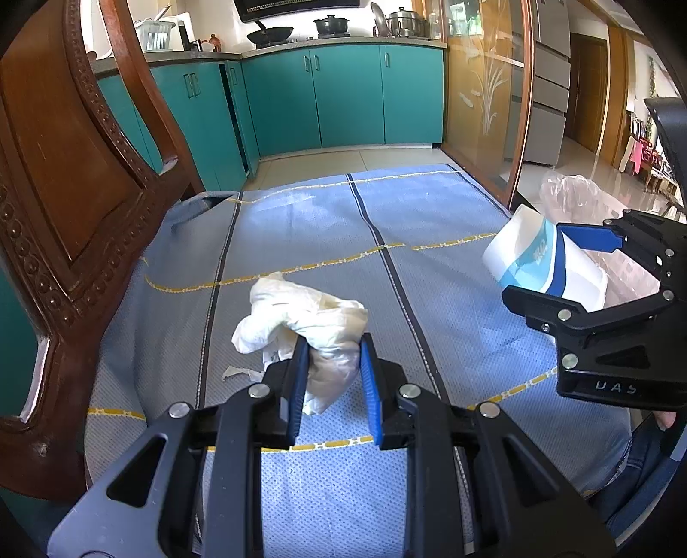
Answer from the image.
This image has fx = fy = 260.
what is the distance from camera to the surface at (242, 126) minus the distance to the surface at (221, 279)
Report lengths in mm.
979 millimetres
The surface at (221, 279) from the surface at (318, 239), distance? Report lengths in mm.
107 millimetres
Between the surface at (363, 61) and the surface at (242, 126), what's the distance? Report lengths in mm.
817 millimetres
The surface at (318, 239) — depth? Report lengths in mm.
268 millimetres
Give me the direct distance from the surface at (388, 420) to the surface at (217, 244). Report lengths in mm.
280 millimetres
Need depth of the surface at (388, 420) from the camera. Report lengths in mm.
66 millimetres
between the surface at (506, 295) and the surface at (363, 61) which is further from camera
The surface at (363, 61)
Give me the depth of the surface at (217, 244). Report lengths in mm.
288 millimetres
